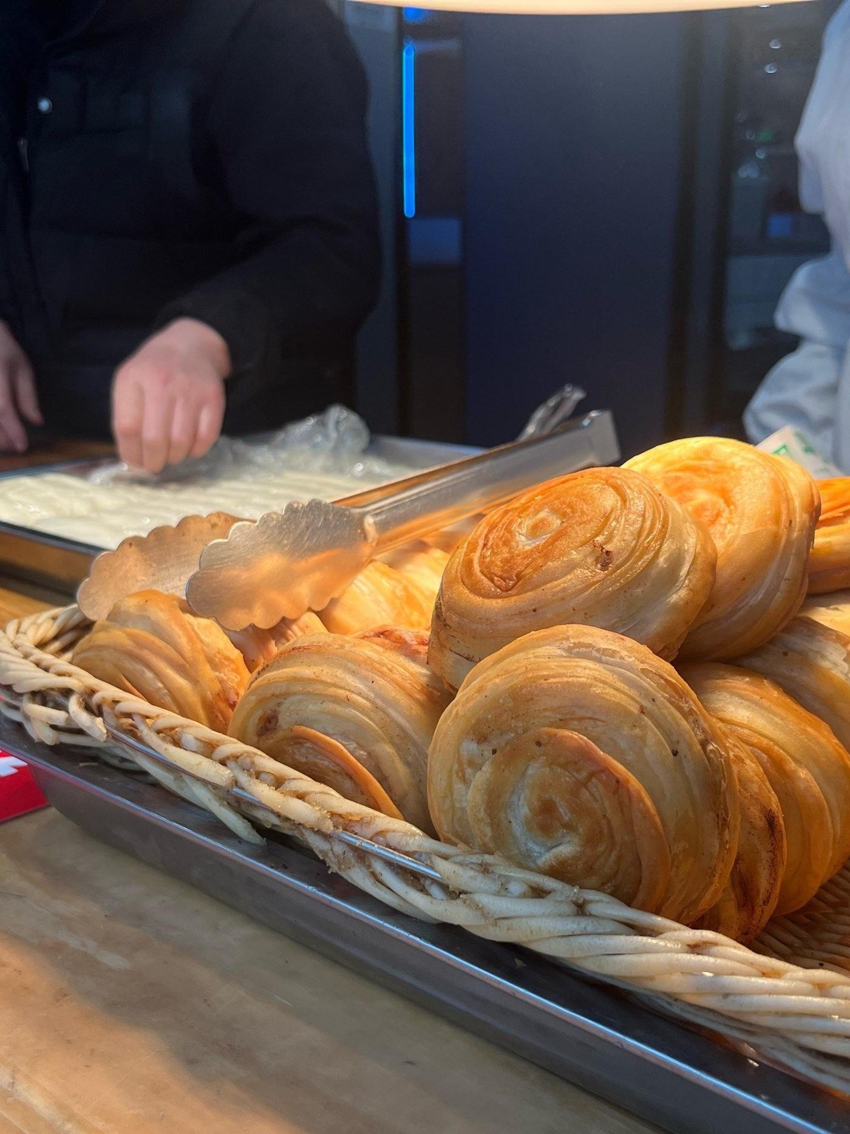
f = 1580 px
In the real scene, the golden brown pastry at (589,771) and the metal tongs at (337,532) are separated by 184 mm, point to point.
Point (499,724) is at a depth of 480 mm.
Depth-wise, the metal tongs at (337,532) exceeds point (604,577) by 109 mm.
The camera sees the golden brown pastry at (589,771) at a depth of 468 mm.
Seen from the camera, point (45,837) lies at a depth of 595 mm.
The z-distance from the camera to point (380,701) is 521 mm.
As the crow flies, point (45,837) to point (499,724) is 209 mm.
